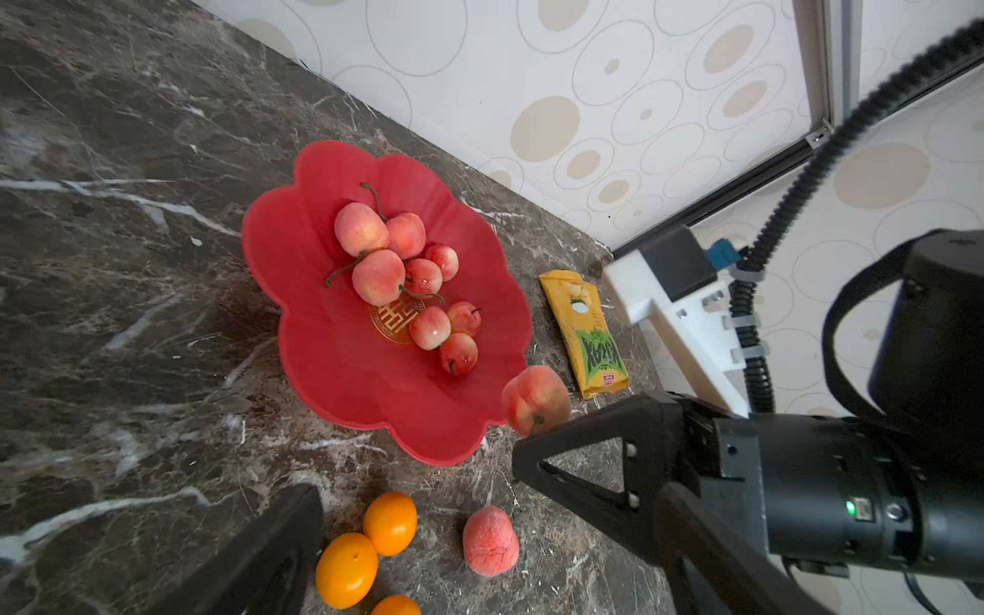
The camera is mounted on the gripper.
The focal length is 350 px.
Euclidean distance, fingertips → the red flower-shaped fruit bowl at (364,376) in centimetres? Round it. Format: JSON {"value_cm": 19}
